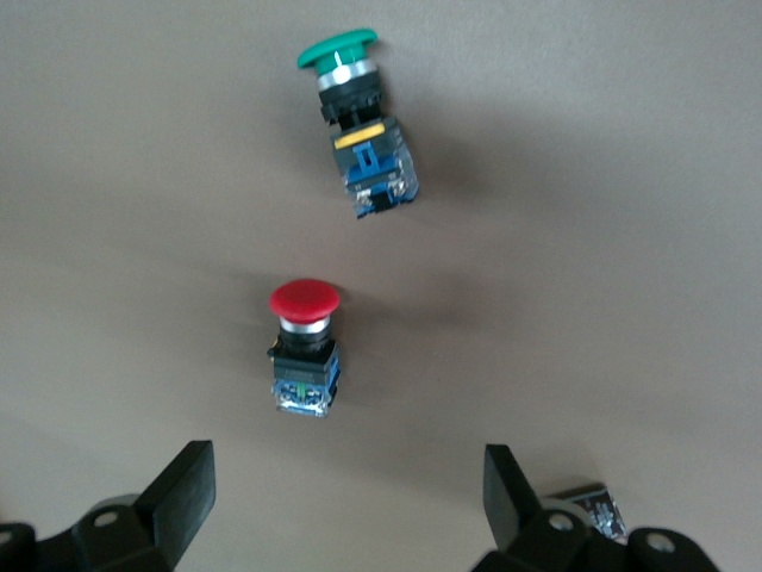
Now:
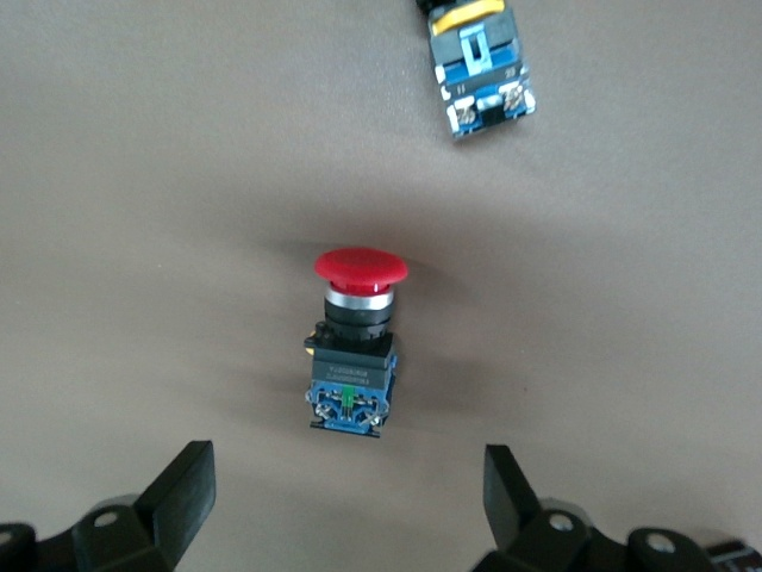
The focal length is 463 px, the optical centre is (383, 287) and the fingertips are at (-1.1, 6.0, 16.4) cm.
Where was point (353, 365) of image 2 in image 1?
[302, 369]
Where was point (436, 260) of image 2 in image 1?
[363, 288]
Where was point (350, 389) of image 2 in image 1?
[302, 385]
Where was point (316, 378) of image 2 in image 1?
[277, 377]
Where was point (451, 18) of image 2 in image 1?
[347, 140]
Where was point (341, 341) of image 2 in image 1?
[293, 353]
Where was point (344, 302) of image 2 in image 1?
[293, 328]
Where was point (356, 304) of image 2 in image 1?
[301, 330]
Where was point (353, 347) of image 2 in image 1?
[301, 357]
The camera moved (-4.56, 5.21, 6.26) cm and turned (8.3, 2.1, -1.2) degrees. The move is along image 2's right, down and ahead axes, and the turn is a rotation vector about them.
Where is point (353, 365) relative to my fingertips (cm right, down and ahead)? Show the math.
Match in image 1: (302, 369)
Lens distortion: small
With the camera's turn undone = (302, 369) rotated by (-8.3, -2.1, 1.2) degrees = (278, 439)
Parallax in x = 278 - 353 = -75 px
Pixels from centre = 278 - 383 = -105 px
Depth = (focal length * move right - pixels from centre * move ahead) / parallax = (463 * (-4.56) - (-105) * 6.26) / (-75) = (-2111.28 - (-657.3)) / (-75) = -1453.98 / (-75) = 19.4 cm
Right of the camera = (x - centre x) * depth / focal length = (353 - 383) * 19.4 / 463 = -1.3 cm
Down from the camera = (y - centre y) * depth / focal length = (365 - 287) * 19.4 / 463 = 3.3 cm
Offset = (right, down, depth) - fingertips = (-1.3, 3.3, 19.4) - (-1.1, 6.0, 16.4) = (-0.2, -2.7, 3.0) cm
Between the fingers? no
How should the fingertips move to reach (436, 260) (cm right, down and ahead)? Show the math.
Match in image 1: (363, 288)
Lens distortion: small
With the camera's turn undone = (363, 288) rotated by (-8.3, -2.1, 1.2) degrees = (345, 355)
Parallax in y = 355 - 260 = 95 px
Pixels from centre = 355 - 287 = 68 px
Depth = (focal length * move down - pixels from centre * move ahead) / parallax = (463 * 5.21 - 68 * 6.26) / 95 = (2412.23 - 425.68) / 95 = 1986.55 / 95 = 20.9 cm
Right of the camera = (x - centre x) * depth / focal length = (436 - 383) * 20.9 / 463 = 2.4 cm
Down from the camera = (y - centre y) * depth / focal length = (260 - 287) * 20.9 / 463 = -1.2 cm
Offset = (right, down, depth) - fingertips = (2.4, -1.2, 20.9) - (-1.1, 6.0, 16.4) = (3.5, -7.2, 4.5) cm
Between the fingers? no
